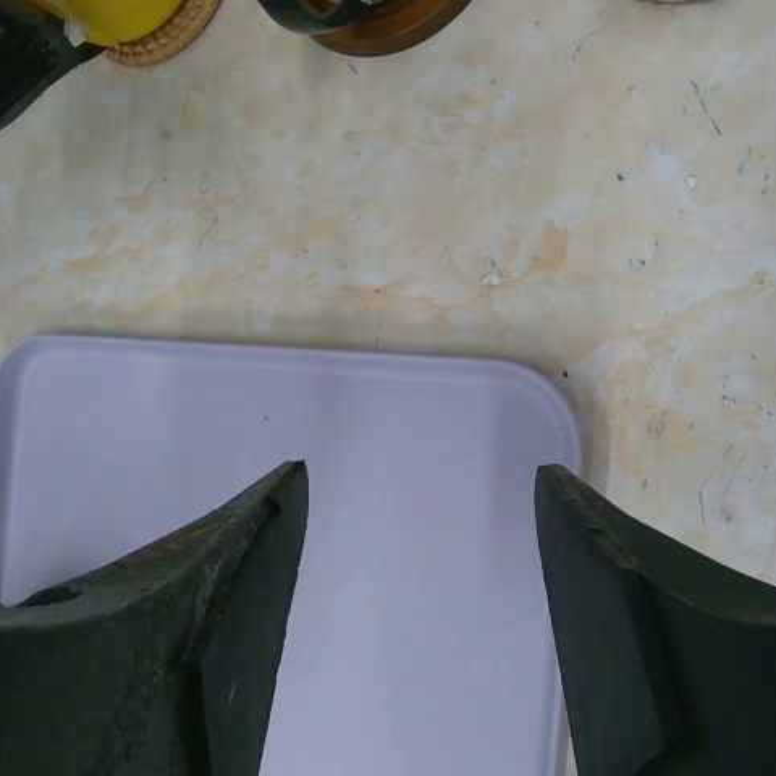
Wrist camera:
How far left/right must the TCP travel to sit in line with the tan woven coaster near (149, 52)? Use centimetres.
left by 14.1
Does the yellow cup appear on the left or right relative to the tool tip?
left
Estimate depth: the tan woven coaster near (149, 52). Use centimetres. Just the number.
31.5
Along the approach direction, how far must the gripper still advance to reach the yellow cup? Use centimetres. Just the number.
24.0
